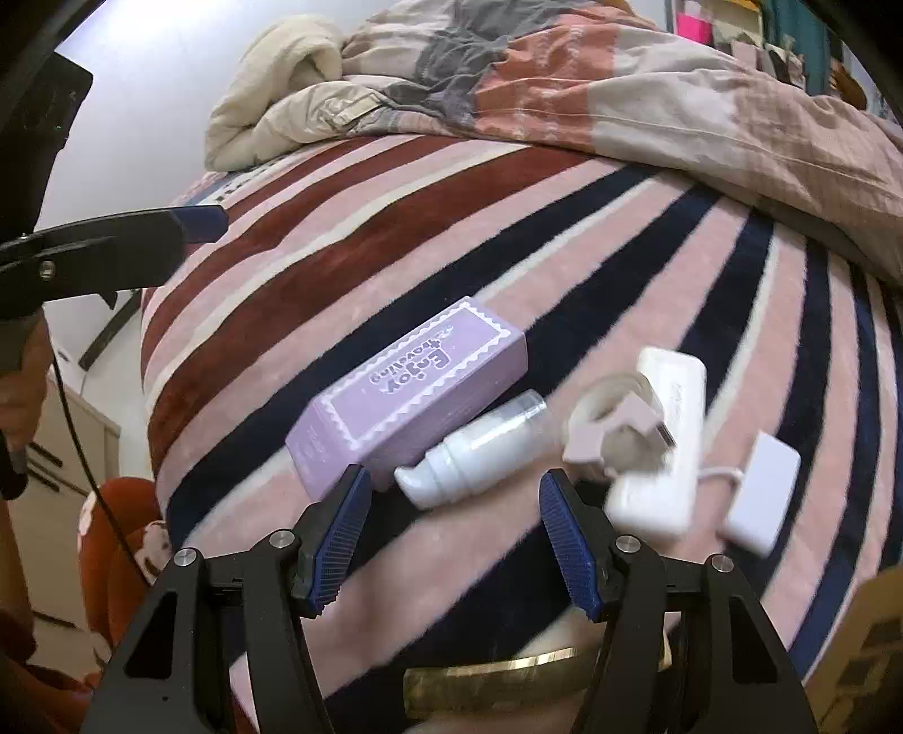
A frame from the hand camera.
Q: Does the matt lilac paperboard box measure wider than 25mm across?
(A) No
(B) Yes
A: (B)
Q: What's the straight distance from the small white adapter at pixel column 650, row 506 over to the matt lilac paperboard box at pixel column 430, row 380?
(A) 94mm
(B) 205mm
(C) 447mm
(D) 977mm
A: (A)
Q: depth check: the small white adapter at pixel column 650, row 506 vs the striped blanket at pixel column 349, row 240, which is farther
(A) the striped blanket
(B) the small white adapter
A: (A)
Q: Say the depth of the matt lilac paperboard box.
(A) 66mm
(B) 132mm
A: (B)
